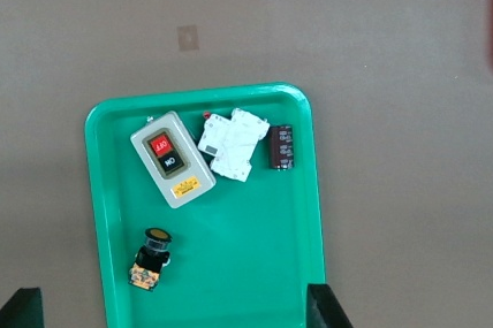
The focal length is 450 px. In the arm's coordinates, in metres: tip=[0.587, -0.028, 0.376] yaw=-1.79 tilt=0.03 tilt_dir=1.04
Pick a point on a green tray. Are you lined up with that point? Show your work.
Green tray: pixel (226, 305)
Spot straight below the gripper: (205, 156)
Gap right in the picture ≈ 0.021 m
Gap up in the picture ≈ -0.194 m
Picture right, in the arm's axes = (cos(yaw), sin(yaw)) = (cos(-1.79), sin(-1.79)) = (-0.217, -0.976)
Picture up, in the arm's axes = (-sin(yaw), cos(yaw)) = (0.976, -0.217)
Move = gap right · picture right + gap up · picture up = 0.021 · (-0.217, -0.976) + (-0.194) · (0.976, -0.217) = (-0.194, 0.022) m
Goal = tip + move = (0.587, -0.028) + (-0.194, 0.022) = (0.393, -0.006) m
Length of the move = √((-0.194)² + 0.022²) = 0.195 m
Lined up (within 0.02 m)? 0.195 ≥ 0.02, so no
